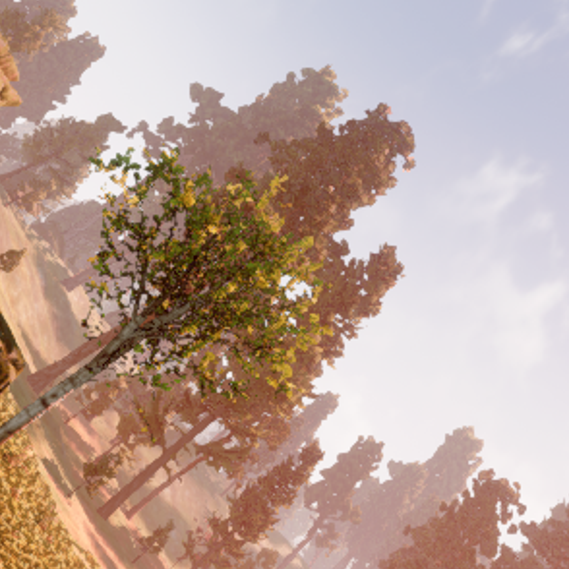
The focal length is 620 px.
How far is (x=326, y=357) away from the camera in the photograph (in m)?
57.7

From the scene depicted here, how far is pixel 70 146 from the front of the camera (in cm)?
8494

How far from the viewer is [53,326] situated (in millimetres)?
82933

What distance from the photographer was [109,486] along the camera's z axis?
6526 cm

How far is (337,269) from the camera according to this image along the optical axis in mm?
60338

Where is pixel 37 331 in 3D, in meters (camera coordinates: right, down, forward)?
(-25.58, 4.19, 75.98)

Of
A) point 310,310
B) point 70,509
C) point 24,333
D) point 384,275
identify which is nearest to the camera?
point 70,509

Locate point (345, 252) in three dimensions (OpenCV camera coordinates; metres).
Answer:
(6.26, -3.37, 58.94)

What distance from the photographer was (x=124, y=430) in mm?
64656

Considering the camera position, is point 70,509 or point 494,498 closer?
point 70,509

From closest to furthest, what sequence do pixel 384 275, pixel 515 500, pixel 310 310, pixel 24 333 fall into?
pixel 310 310
pixel 384 275
pixel 515 500
pixel 24 333

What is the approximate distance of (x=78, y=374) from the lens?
16.8 metres

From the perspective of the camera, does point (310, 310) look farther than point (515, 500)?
No

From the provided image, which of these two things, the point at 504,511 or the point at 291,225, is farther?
the point at 504,511

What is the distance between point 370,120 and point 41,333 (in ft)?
144

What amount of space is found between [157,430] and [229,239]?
39.8 meters

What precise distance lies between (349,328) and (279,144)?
19.0 metres

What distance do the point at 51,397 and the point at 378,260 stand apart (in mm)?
47066

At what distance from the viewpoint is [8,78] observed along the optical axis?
33.9 metres

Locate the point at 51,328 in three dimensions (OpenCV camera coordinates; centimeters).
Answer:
(-2619, 411, 8204)

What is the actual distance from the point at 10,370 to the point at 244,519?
142 ft

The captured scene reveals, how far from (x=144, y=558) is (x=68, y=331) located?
3655cm

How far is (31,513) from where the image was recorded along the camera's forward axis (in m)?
26.3
